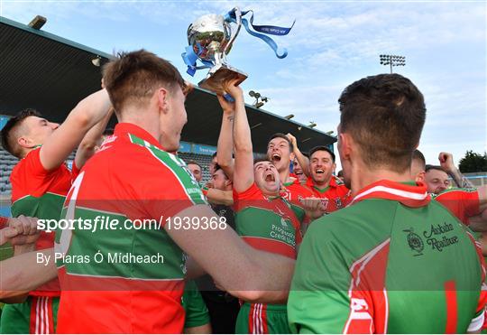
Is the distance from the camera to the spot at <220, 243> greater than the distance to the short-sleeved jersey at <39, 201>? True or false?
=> false
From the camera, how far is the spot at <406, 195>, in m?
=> From the lens, the spot at <406, 195> is about 1.71 meters away.
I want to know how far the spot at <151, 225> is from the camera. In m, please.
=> In camera coordinates, the spot at <151, 225> has a depth of 1.76 meters.
